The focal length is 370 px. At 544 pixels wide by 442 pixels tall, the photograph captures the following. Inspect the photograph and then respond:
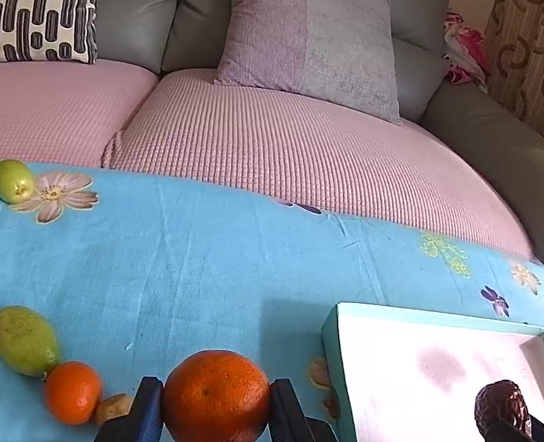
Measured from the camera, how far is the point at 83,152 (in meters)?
0.44

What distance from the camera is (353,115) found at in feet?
2.38

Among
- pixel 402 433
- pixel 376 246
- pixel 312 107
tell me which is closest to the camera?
pixel 402 433

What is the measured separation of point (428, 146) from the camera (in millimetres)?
733

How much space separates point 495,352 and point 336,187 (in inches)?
11.03

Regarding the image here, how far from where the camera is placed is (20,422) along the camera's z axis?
148mm

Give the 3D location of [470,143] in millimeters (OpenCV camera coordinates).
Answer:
(493, -208, 819)

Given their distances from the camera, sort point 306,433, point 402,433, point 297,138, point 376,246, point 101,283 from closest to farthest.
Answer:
point 306,433, point 402,433, point 101,283, point 376,246, point 297,138

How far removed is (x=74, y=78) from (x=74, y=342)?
22.75 inches

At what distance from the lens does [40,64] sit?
61.5 centimetres

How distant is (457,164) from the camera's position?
707 millimetres

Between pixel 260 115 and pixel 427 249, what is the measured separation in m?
0.33

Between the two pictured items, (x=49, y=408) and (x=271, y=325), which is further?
(x=271, y=325)

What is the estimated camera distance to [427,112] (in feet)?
3.19

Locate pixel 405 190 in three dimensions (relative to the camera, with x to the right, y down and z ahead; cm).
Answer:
(19.7, -4.9, 52.7)

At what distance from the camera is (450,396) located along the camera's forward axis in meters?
0.25

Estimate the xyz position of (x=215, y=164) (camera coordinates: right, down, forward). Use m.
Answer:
(-0.067, -0.071, 0.454)

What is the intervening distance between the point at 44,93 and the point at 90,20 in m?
0.28

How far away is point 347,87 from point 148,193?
547mm

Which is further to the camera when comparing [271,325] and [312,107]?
[312,107]

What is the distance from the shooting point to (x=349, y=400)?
196 millimetres

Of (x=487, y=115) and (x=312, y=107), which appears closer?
(x=312, y=107)

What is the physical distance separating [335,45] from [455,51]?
1.991ft
